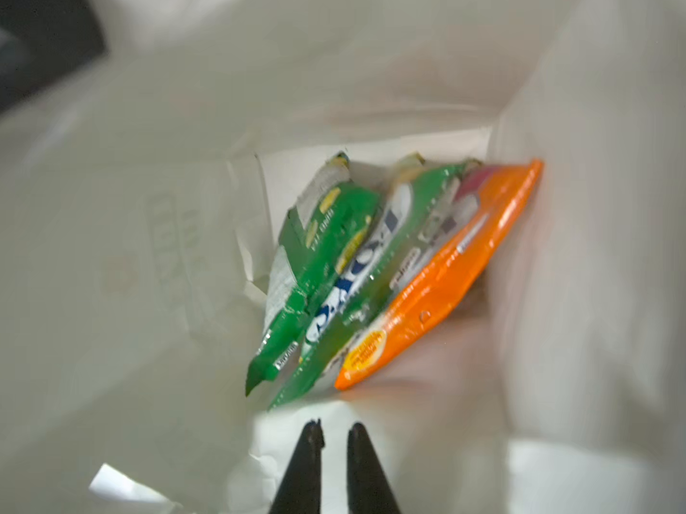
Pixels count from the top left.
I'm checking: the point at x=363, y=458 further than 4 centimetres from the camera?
yes
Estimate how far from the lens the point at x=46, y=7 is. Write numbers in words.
six centimetres
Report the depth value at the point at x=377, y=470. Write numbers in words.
seven centimetres
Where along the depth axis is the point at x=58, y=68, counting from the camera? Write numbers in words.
seven centimetres
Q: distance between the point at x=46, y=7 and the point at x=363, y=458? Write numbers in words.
eleven centimetres
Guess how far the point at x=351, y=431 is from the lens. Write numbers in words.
eight centimetres
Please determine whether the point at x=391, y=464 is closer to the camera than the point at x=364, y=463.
no
